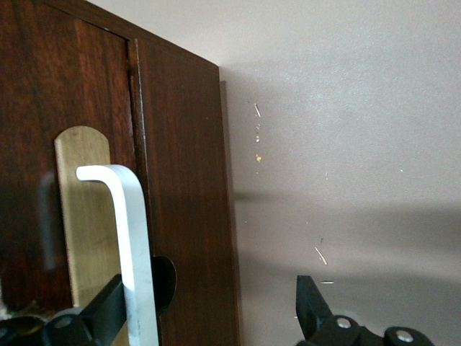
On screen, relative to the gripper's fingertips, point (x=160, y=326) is lower.
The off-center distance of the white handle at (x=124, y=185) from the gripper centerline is 4.1 cm left.
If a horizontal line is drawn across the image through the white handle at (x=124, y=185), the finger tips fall below it.
